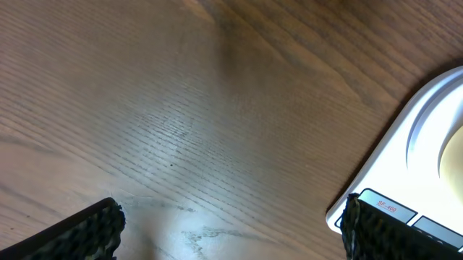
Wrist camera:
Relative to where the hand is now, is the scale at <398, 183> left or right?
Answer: Right.
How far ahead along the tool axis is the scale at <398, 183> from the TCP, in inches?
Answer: 4.4 inches.
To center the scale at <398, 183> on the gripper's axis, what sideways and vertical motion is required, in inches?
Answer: 6.4 inches to the right, 3.0 inches down.
